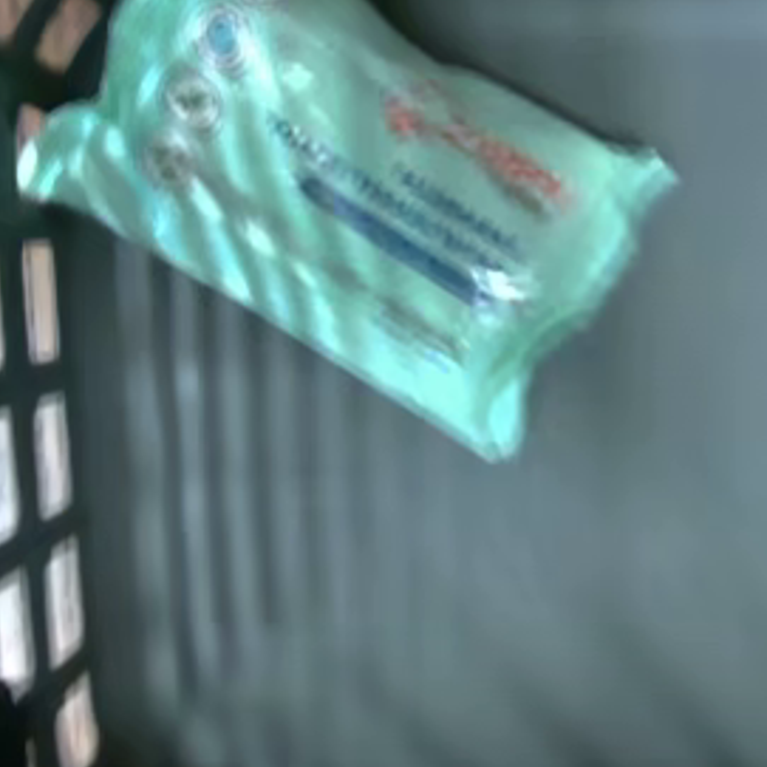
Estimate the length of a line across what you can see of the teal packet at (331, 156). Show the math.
True span ≈ 12.4 cm
Edges: (112, 28), (593, 310)
Apparent span = √((593 − 112)² + (310 − 28)²) = 558 px
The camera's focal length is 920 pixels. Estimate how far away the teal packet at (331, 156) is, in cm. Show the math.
Depth = focal length × true span ÷ apparent span = 920 × 12.4 ÷ 558 = 20.4 cm
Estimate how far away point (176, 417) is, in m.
0.237
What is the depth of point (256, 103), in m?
0.197
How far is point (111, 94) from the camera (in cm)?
20.0
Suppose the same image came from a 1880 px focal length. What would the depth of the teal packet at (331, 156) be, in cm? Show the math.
Depth = focal length × true span ÷ apparent span = 1880 × 12.4 ÷ 558 = 41.8 cm
